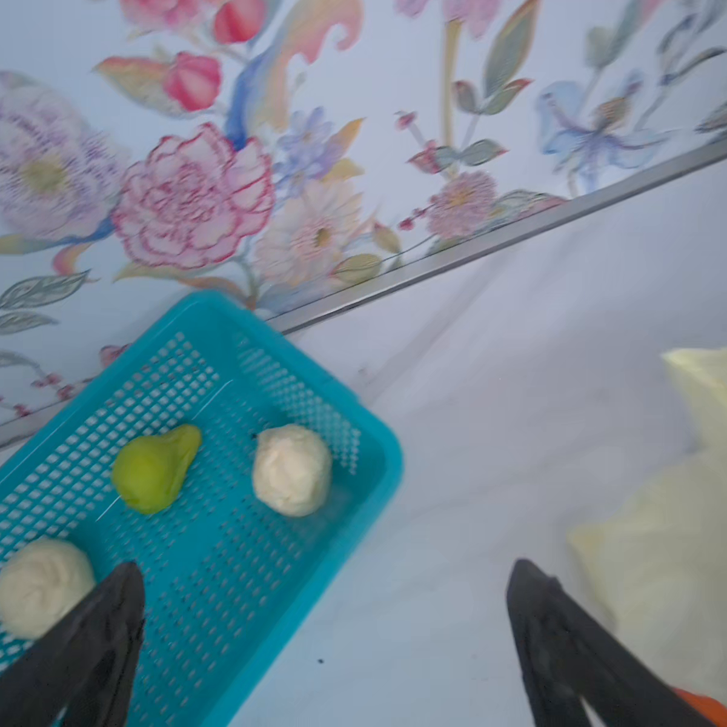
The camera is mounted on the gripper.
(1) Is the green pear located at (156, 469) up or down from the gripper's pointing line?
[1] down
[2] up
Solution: [1] down
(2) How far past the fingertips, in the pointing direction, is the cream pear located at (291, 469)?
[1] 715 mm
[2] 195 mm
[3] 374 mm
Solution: [2] 195 mm
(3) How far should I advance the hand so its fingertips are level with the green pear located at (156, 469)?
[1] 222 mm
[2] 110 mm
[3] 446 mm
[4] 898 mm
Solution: [1] 222 mm
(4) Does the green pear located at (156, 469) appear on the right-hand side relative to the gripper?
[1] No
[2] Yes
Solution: [1] No
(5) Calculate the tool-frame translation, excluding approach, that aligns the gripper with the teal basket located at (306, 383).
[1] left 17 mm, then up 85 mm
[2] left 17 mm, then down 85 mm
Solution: [2] left 17 mm, then down 85 mm
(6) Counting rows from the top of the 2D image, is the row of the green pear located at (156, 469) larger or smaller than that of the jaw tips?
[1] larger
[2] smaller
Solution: [2] smaller
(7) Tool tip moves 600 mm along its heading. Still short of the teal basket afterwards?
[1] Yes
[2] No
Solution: [2] No
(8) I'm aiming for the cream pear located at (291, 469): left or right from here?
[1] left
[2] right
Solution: [1] left
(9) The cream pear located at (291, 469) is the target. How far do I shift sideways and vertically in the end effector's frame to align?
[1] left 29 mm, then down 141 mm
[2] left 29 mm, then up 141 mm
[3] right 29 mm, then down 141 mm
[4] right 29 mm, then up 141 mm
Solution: [1] left 29 mm, then down 141 mm
